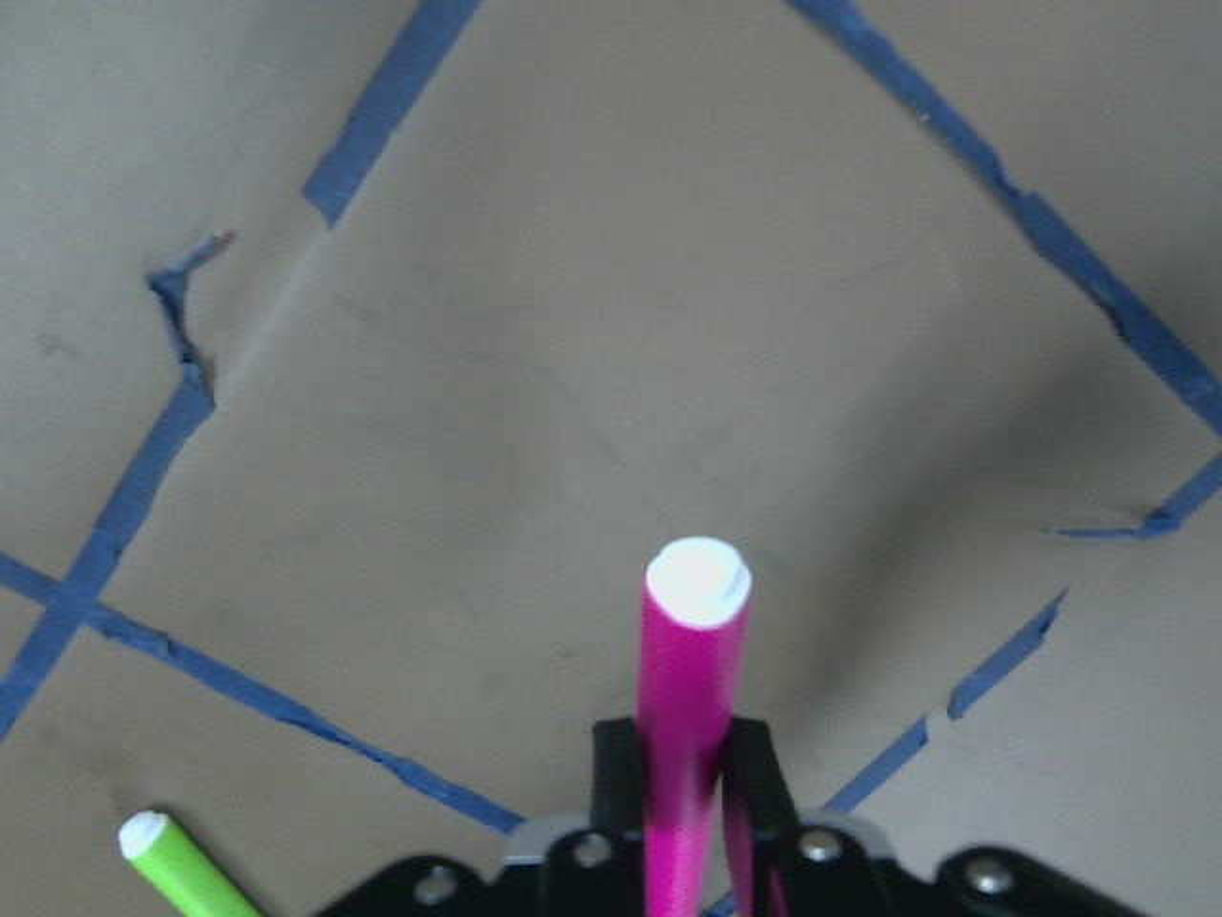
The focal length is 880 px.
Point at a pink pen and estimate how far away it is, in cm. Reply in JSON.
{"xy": [697, 583], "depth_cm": 12.7}
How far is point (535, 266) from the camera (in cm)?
21.5
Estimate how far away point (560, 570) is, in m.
0.252
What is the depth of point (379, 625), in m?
0.256
